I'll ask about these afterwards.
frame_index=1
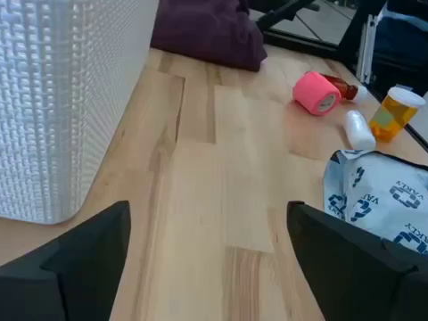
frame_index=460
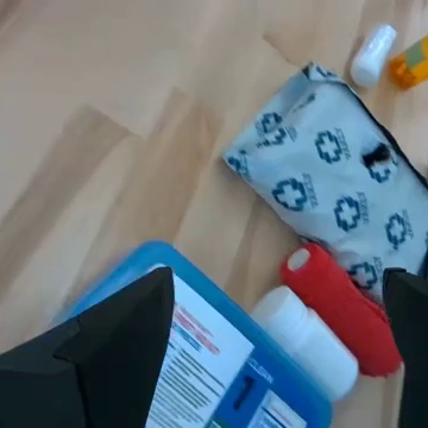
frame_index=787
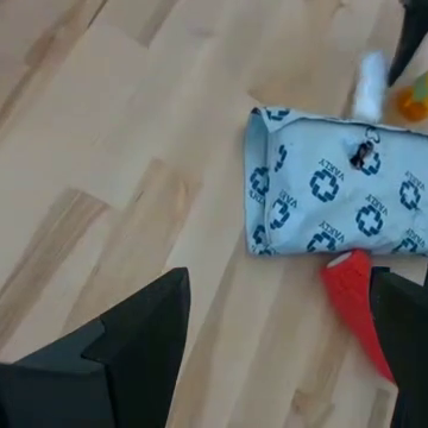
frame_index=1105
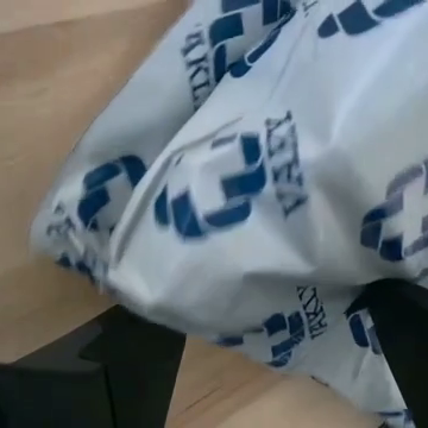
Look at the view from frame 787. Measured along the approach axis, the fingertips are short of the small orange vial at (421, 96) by 32.4 centimeters.
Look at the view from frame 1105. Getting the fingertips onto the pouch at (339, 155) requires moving 0.7 centimeters right, 4.2 centimeters up and 2.6 centimeters back.
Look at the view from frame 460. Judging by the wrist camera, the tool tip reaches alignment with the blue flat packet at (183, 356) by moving down.
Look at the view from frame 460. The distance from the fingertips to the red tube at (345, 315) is 18.0 centimeters.
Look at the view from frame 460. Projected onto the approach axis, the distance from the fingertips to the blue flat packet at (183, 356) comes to 6.5 centimeters.
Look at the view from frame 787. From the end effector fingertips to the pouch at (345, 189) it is 22.2 centimeters.
